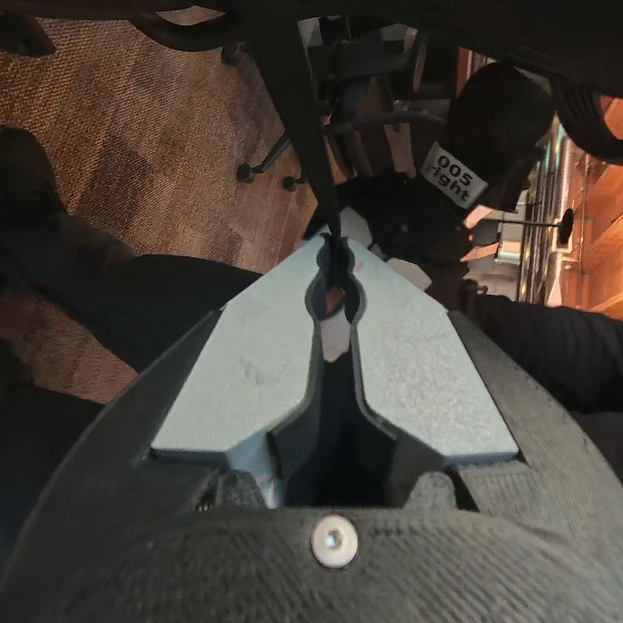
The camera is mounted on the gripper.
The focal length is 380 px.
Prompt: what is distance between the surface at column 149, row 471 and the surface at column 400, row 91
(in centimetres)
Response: ~167.1 centimetres

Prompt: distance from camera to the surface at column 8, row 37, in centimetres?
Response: ~65.3 centimetres

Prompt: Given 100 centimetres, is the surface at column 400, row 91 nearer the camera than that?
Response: No

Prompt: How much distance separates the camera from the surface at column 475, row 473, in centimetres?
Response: ~6.3 centimetres

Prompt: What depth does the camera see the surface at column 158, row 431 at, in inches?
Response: ~2.8 inches

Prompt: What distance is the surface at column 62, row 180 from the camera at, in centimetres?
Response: ~82.1 centimetres

